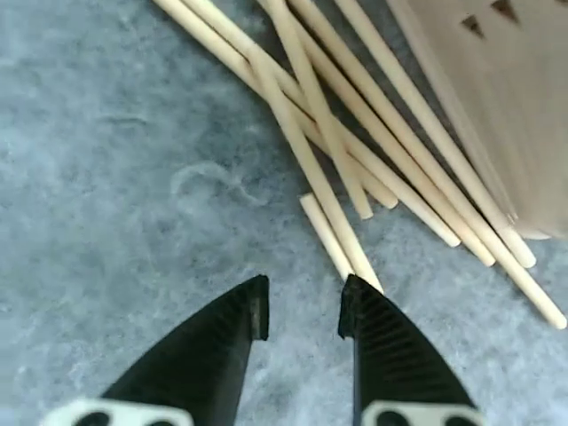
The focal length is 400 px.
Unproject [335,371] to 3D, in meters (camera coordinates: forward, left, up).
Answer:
(0.160, -0.016, -0.063)

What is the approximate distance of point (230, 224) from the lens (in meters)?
0.147

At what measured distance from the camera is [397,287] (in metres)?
0.155

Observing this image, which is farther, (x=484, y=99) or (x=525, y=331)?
(x=525, y=331)

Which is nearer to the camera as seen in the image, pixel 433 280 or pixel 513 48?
pixel 513 48

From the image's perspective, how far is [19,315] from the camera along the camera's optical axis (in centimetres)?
14.7

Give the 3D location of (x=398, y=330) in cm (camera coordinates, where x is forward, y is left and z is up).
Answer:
(10.3, -2.7, -3.0)

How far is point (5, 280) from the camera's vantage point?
145 mm

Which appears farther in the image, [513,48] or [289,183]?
[289,183]

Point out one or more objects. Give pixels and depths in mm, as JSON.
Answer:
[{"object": "basket wall", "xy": [497, 106], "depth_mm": 120}, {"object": "chopstick", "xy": [342, 223], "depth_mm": 142}]

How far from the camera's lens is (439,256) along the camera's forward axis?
0.505ft

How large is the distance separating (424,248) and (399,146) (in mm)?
41

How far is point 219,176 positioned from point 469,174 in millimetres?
90

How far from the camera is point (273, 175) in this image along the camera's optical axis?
0.144 metres

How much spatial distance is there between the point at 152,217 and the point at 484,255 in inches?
4.86

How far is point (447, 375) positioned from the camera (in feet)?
0.284

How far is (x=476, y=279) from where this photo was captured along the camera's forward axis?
0.514 feet

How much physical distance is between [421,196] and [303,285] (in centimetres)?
5.6
